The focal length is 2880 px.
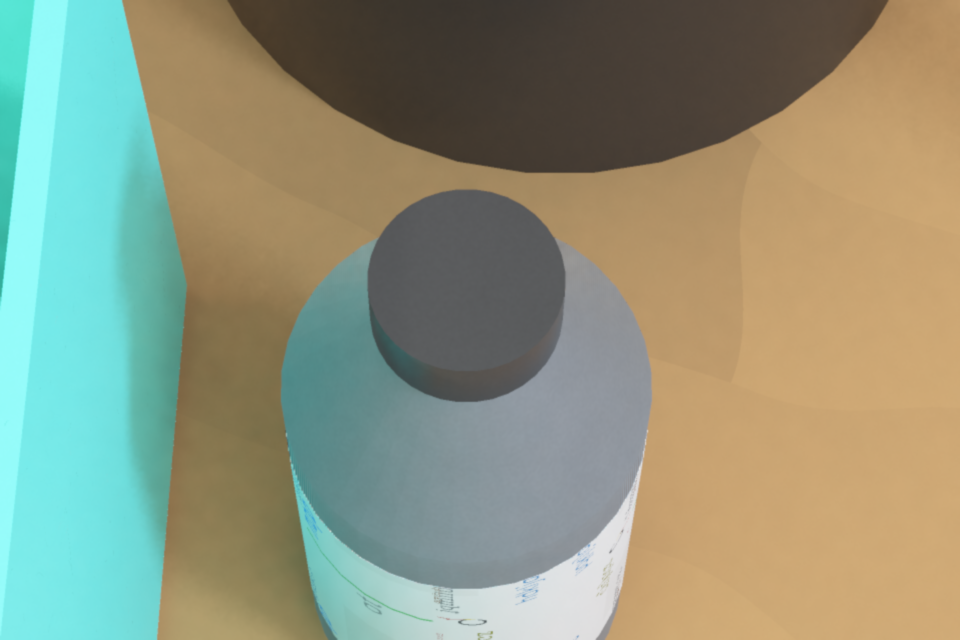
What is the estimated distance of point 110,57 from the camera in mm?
468

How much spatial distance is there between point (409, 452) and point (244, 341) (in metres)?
0.141

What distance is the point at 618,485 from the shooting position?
0.468 m

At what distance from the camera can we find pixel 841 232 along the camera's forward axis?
0.597 meters

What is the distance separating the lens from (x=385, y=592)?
1.606 feet

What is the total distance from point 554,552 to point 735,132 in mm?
160

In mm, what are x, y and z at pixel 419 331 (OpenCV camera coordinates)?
(-9, 2, 431)

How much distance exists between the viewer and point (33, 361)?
1.324 feet

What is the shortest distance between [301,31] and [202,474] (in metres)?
0.092

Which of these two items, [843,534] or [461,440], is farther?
[843,534]

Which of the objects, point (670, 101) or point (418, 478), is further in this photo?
point (670, 101)

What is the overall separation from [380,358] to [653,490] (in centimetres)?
13.9

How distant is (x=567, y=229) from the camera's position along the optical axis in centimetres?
59.7

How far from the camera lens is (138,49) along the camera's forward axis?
2.011ft

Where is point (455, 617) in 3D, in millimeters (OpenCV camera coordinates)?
(-4, 51, 492)

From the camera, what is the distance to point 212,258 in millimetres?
594

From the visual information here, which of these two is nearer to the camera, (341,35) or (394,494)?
(394,494)
